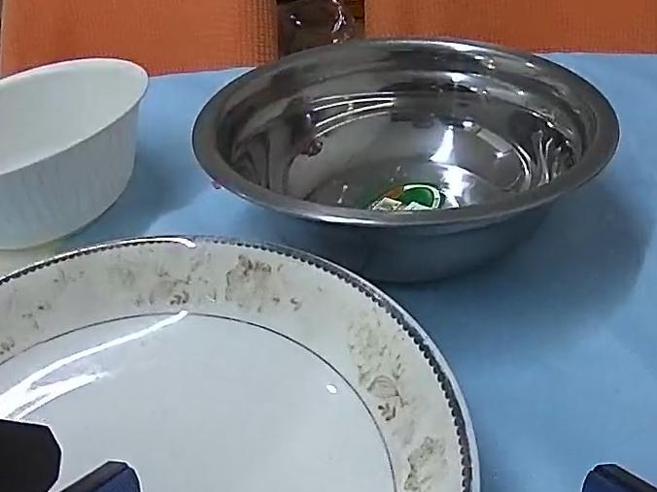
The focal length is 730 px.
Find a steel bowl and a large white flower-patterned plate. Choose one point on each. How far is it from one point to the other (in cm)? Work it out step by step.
Steel bowl: pixel (346, 137), depth ≈ 28.5 cm
Large white flower-patterned plate: pixel (293, 430), depth ≈ 18.8 cm
Offset across the image ≈ 9.8 cm
Depth offset = 28.5 − 18.8 = 9.7 cm
Straight-line distance = √(offset across the image² + depth offset²) = √(9.8² + 9.7²) = 13.8 cm
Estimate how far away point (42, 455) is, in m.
0.151
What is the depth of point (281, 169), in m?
0.273
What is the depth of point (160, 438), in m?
0.194
